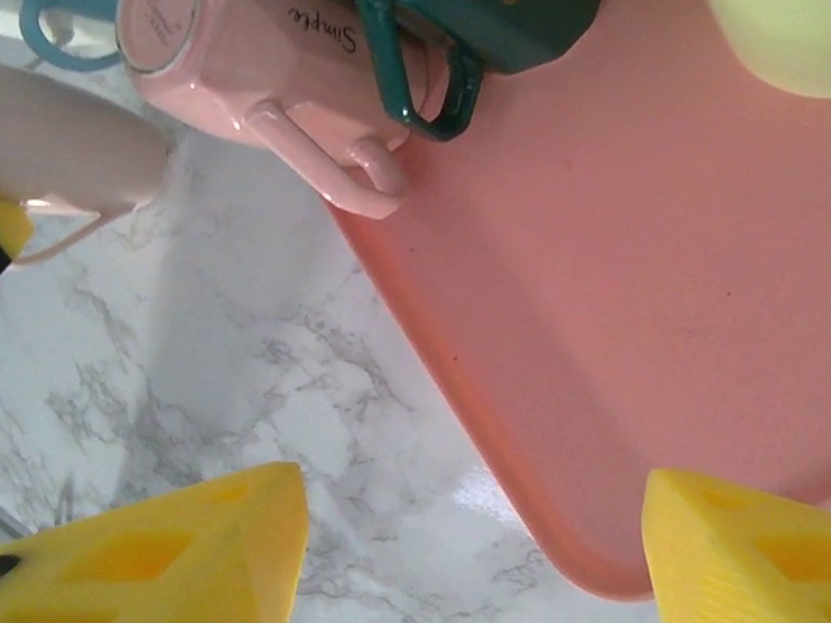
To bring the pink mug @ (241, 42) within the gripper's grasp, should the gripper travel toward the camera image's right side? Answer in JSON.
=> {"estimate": "no"}
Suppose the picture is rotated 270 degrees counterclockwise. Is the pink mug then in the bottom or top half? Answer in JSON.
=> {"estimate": "top"}
